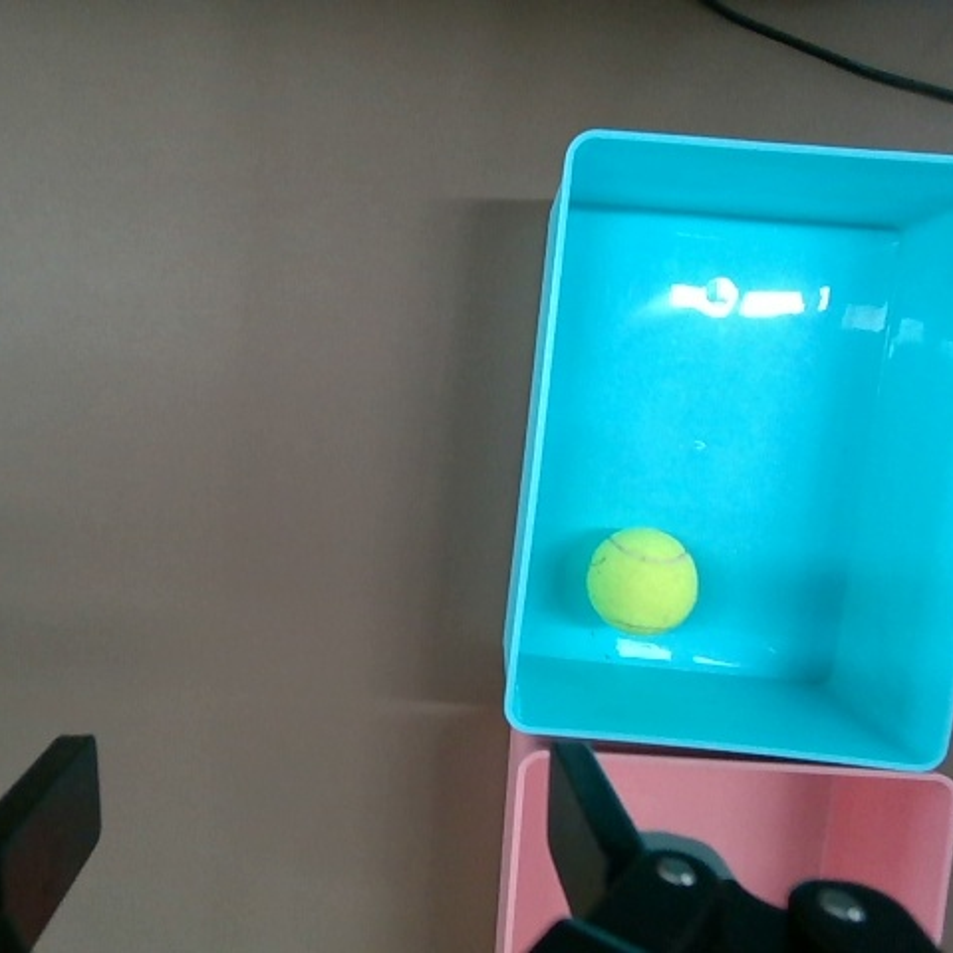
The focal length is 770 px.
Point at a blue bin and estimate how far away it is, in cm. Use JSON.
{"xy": [775, 352], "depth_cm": 48.2}
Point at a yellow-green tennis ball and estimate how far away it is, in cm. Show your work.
Location: (642, 576)
Opposite edges: (586, 581), (697, 581)
Apparent span = 697 - 586 = 111 px
Real span ~ 6.4 cm
Depth = focal length * real span / apparent span = 770 * 6.4 / 111 = 44.4 cm
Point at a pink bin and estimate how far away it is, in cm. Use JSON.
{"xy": [787, 824], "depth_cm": 51.7}
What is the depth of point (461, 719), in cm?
52.1
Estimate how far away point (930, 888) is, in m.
0.425
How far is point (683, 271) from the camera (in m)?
0.479
